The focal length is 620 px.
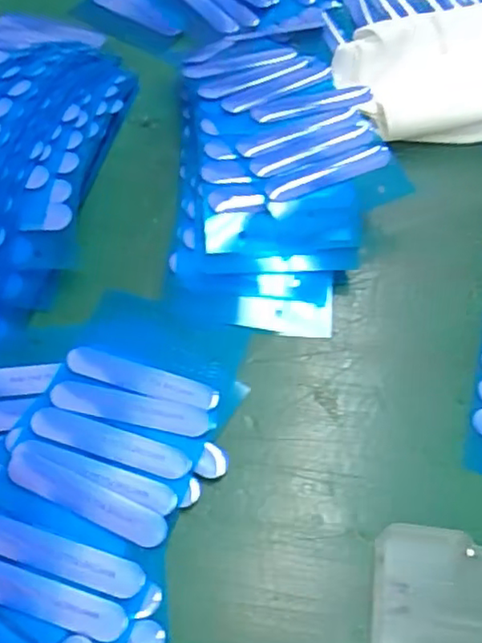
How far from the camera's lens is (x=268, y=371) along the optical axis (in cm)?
21.2

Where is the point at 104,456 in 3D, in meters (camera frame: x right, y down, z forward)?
(-0.042, 0.042, 0.192)

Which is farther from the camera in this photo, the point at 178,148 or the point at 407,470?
the point at 178,148

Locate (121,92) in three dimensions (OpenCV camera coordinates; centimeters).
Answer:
(-5.0, -9.5, 26.9)

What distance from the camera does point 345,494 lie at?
19.1cm

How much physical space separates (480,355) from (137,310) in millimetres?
123

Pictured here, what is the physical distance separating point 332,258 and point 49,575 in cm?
13.9

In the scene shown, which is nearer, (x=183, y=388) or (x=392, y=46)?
(x=183, y=388)

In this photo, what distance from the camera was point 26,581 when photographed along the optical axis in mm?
173

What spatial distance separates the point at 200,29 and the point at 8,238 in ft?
0.485

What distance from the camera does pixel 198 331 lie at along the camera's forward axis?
8.60 inches

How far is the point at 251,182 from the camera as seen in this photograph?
22.9cm

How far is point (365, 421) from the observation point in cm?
20.4

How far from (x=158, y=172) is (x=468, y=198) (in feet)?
0.411

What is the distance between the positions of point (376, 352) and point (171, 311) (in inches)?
2.92

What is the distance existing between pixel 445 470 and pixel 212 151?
140 millimetres

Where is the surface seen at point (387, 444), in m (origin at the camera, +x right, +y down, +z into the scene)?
(0.048, 0.040, 0.199)

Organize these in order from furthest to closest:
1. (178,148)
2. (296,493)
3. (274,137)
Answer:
1. (178,148)
2. (274,137)
3. (296,493)

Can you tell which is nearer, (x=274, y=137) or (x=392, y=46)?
(x=274, y=137)

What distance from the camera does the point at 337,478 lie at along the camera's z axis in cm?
19.3

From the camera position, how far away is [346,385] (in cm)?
21.0

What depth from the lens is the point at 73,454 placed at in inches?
7.54

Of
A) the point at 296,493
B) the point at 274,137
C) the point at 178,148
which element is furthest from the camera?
the point at 178,148
